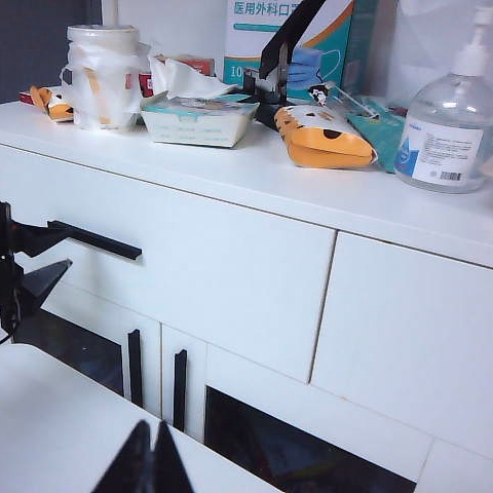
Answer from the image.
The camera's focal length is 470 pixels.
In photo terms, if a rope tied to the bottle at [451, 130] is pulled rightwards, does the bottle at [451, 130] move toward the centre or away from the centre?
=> Away from the centre.
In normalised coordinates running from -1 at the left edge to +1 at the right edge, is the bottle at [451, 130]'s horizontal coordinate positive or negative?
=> Positive.
